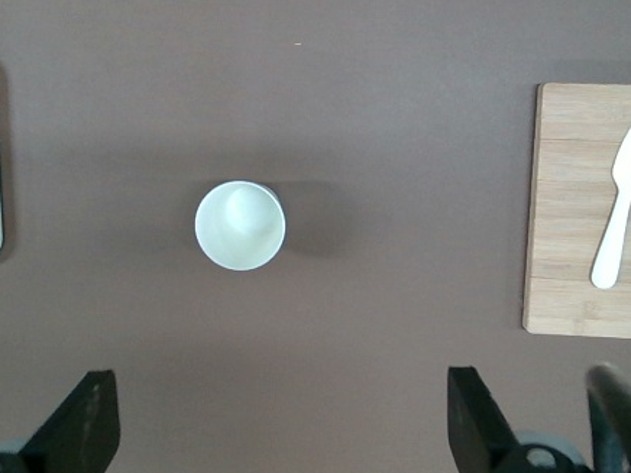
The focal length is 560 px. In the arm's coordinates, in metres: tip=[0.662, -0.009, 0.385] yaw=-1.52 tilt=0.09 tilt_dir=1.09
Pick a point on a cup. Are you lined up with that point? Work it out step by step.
Cup: at (239, 224)
Spot straight below the gripper: (335, 206)
Error right in the image ≈ -0.089 m
Error up in the image ≈ -0.015 m
Image right, in the arm's axes = (cos(yaw), sin(yaw)) = (cos(-1.52), sin(-1.52)) = (0.051, -0.999)
Image up, in the arm's axes = (-sin(yaw), cos(yaw)) = (0.999, 0.051)
Move = error right × image right + error up × image up = -0.089 × (0.051, -0.999) + (-0.015) × (0.999, 0.051) = (-0.020, 0.088) m
Goal = tip + move = (0.662, -0.009) + (-0.020, 0.088) = (0.642, 0.079) m
Length of the move = √((-0.020)² + 0.088²) = 0.090 m
Lined up (within 0.02 m)? 0.090 ≥ 0.02, so no
